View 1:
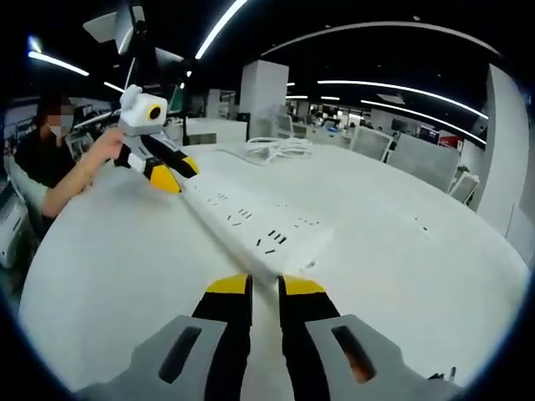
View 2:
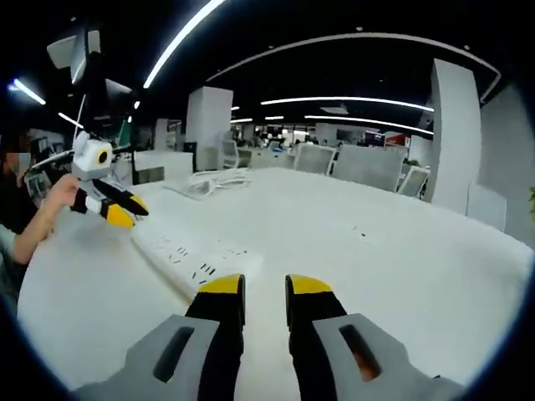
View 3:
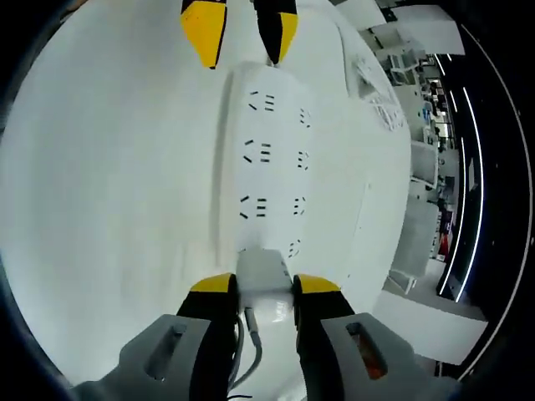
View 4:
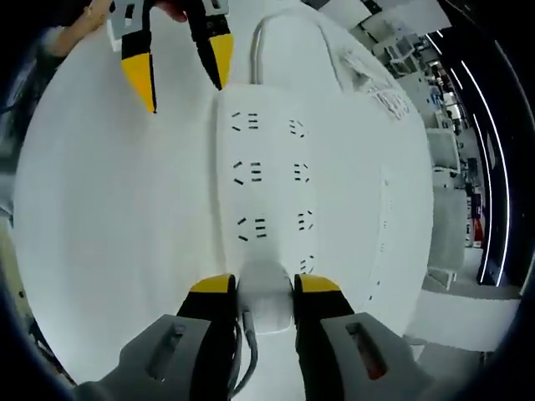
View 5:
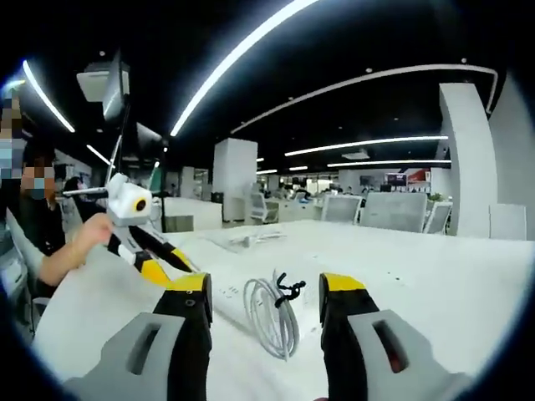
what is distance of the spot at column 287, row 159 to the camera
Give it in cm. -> It's about 531.0 cm away.
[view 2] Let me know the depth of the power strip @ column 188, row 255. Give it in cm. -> The camera is 19.0 cm from the power strip @ column 188, row 255.
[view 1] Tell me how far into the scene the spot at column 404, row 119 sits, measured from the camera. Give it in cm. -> I'd estimate 321.3 cm.
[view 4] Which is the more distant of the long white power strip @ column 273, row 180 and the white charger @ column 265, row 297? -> That's the long white power strip.
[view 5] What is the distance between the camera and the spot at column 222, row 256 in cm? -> 43.6 cm.
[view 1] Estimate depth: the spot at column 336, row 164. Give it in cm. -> That's 53.9 cm.
